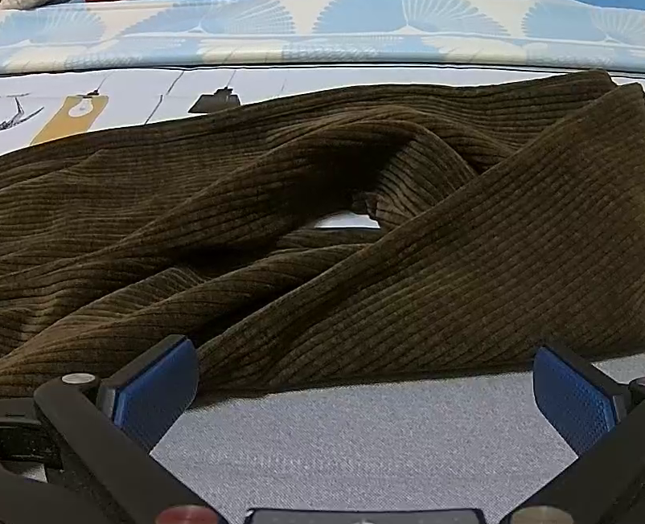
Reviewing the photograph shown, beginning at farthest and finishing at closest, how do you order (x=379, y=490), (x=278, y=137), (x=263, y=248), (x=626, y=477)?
(x=278, y=137)
(x=263, y=248)
(x=379, y=490)
(x=626, y=477)

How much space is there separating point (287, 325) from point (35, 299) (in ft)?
0.62

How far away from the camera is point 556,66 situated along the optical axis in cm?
69.1

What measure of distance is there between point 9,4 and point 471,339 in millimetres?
1017

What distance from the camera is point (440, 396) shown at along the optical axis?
1.136ft

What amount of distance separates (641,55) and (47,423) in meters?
0.84

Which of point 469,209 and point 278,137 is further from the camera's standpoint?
point 278,137

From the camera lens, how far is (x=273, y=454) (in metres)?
0.32

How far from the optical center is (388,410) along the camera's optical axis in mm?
341

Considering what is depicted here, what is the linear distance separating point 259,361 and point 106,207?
23.2 cm

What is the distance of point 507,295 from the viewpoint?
361 millimetres

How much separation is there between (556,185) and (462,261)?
0.09 meters

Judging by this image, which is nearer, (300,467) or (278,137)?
(300,467)

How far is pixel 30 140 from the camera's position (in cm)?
60.7

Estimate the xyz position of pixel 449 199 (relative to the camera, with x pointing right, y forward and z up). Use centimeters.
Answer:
(8.5, 39.5, 4.1)

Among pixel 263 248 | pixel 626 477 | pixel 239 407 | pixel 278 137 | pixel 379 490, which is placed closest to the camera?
pixel 626 477

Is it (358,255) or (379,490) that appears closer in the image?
(379,490)

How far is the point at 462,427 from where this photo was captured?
12.95 inches

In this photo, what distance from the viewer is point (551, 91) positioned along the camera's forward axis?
0.45 metres

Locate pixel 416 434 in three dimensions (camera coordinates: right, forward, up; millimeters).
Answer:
(51, 329, -98)

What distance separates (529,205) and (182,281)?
240mm

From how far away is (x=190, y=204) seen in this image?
1.376 ft

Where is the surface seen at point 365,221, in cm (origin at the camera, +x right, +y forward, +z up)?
(3.4, 47.2, 3.2)
